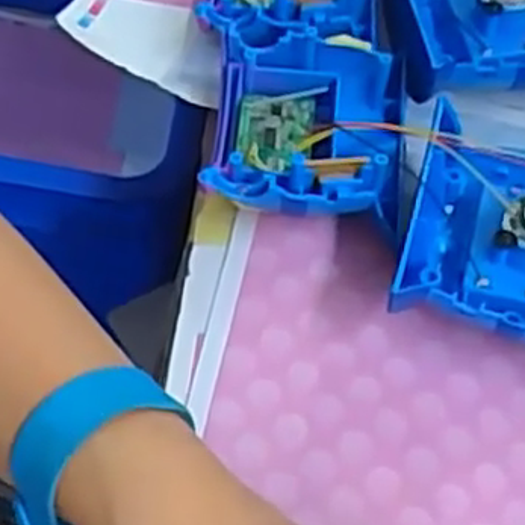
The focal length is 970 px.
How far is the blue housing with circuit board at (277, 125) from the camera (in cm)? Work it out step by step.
Edge pixels: (199, 174), (390, 174)
Real size ≈ 7.8 cm
Size in pixels = 390 − 199 = 191 px
Depth = focal length × real size ÷ size in pixels = 970 × 7.8 ÷ 191 = 39.6 cm
